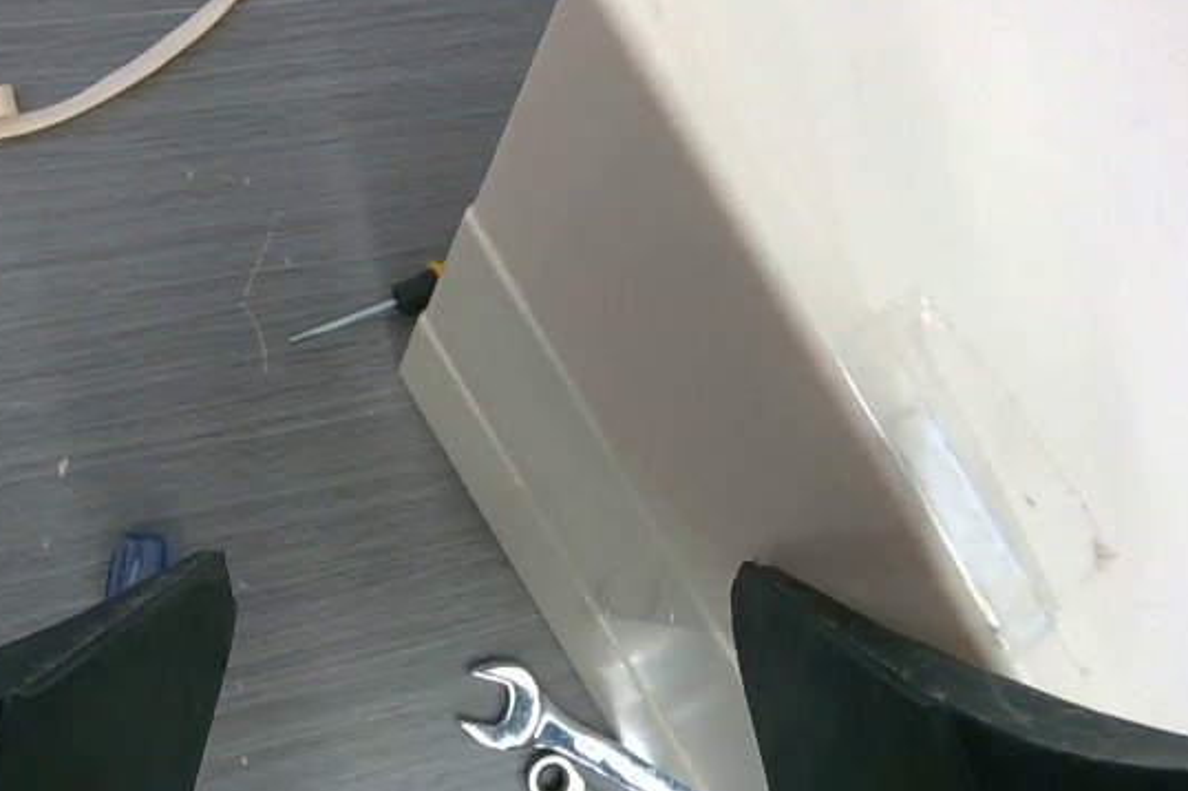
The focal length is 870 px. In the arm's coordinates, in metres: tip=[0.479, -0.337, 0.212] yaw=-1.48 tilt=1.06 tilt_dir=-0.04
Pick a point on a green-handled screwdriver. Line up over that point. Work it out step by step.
Green-handled screwdriver: pixel (400, 297)
Where the gripper would land: (375, 598)
Offset right in the image ~ 0.004 m
Offset up in the image ~ 0.115 m
Image right, in the arm's axes = (cos(yaw), sin(yaw)) = (cos(-1.48), sin(-1.48)) = (0.091, -0.996)
Image up, in the arm's axes = (-sin(yaw), cos(yaw)) = (0.996, 0.091)
Move = offset right * image right + offset up * image up = 0.004 * (0.091, -0.996) + 0.115 * (0.996, 0.091) = (0.115, 0.006) m
Target = tip + move = (0.479, -0.337) + (0.115, 0.006) = (0.594, -0.331) m
Length of the move = sqrt(0.115**2 + 0.006**2) = 0.115 m
Already lined up (within 0.02 m)? 0.115 >= 0.02, so no
